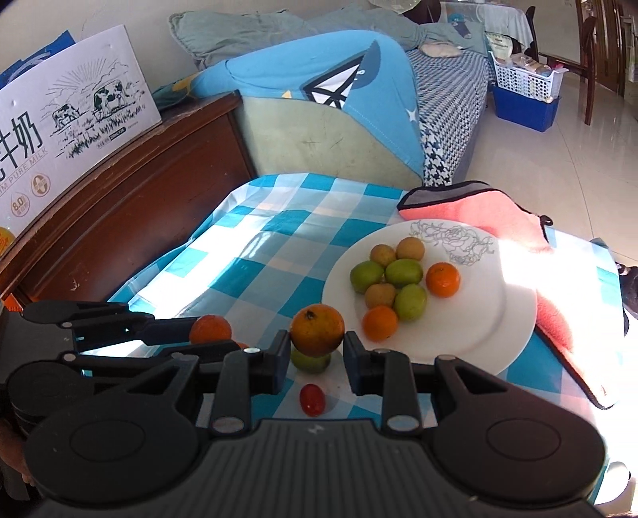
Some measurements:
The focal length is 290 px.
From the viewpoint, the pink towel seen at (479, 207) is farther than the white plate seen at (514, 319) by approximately 0.10 m.
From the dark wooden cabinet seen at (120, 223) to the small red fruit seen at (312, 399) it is 0.35 m.
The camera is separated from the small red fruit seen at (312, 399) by 0.21 m.
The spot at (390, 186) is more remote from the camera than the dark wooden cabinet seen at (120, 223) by 0.08 m.
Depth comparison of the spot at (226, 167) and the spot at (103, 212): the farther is the spot at (226, 167).
